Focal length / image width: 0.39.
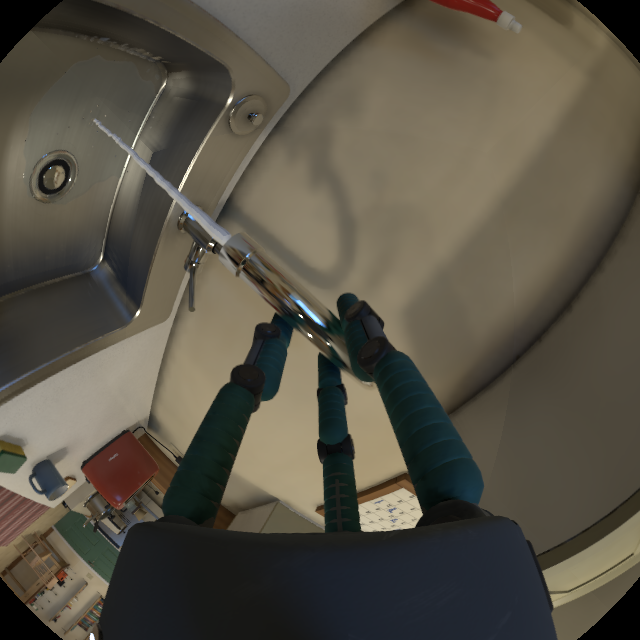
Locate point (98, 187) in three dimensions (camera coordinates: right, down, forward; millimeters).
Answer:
(-390, -233, 265)

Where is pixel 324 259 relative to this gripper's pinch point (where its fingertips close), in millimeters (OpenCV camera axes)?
(7, -107, 222)

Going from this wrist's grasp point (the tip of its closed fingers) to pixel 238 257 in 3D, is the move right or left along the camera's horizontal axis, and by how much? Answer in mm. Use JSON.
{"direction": "left", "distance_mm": 48}

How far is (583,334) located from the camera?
0.677 ft

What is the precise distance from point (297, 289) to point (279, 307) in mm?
15

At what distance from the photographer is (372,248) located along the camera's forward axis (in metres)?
0.359

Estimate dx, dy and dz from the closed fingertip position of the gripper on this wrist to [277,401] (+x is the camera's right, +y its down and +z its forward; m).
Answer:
(-0.094, 0.170, 0.353)

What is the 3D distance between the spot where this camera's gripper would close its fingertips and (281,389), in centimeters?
37.3

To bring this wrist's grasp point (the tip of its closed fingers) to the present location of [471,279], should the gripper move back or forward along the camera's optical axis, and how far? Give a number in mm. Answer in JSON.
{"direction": "forward", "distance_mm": 155}

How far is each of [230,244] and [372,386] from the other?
143 millimetres

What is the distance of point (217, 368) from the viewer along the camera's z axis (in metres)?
0.552

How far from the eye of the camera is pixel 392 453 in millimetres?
469

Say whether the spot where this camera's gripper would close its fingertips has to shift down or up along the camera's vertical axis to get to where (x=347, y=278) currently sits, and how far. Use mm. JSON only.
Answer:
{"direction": "up", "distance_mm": 76}

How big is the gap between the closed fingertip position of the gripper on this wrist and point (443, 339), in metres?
0.281

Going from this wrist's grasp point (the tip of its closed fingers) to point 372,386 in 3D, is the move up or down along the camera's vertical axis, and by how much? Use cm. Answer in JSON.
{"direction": "down", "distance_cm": 4.2}

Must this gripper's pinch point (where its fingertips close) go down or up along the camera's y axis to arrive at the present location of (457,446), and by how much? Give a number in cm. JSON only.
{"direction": "down", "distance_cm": 1.9}

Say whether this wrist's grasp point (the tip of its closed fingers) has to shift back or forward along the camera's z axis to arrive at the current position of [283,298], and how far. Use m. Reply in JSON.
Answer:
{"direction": "back", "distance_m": 0.029}

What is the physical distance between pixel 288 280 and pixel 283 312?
1.9 centimetres

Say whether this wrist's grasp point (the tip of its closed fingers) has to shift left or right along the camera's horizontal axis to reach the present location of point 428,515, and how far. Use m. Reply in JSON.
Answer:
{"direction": "right", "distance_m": 0.021}

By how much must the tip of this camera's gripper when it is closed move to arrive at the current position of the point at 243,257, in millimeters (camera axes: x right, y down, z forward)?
(-45, -47, -29)
